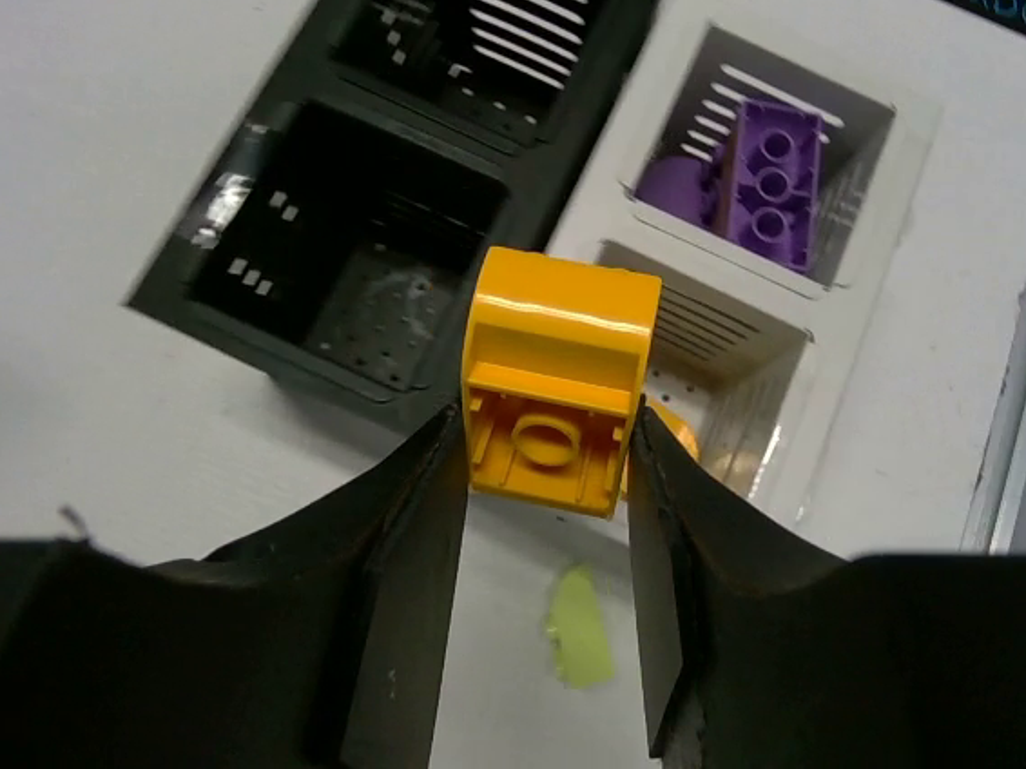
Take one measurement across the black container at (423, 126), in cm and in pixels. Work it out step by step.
Real span ≈ 10.6 cm
Edge pixels: (279, 66), (549, 232)
Apparent span = √((549 - 279)² + (232 - 66)²) = 317 px
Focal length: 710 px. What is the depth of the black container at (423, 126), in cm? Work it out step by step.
Depth = focal length × real span / apparent span = 710 × 10.6 / 317 = 23.7 cm
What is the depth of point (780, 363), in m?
0.25
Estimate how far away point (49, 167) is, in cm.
35.1
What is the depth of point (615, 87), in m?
0.25
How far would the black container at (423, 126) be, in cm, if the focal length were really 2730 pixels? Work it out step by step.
Depth = focal length × real span / apparent span = 2730 × 10.6 / 317 = 91.3 cm
